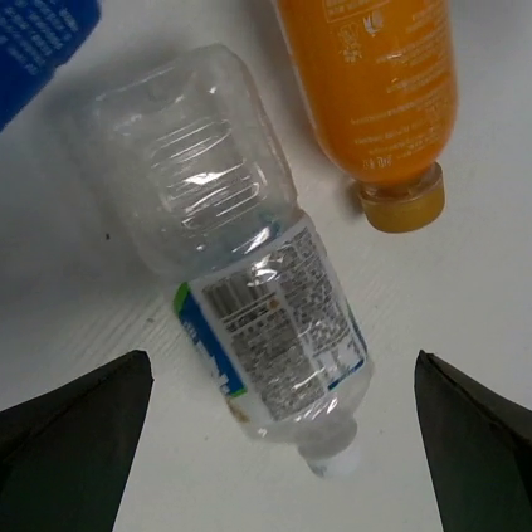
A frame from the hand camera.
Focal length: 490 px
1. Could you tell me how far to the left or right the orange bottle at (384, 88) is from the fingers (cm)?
Estimate: 3.6 cm right.
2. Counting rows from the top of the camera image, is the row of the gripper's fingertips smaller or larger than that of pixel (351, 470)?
The row number is smaller for the gripper's fingertips.
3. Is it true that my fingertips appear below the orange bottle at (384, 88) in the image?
Yes.
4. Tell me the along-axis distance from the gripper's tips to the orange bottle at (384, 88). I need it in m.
About 0.096 m.
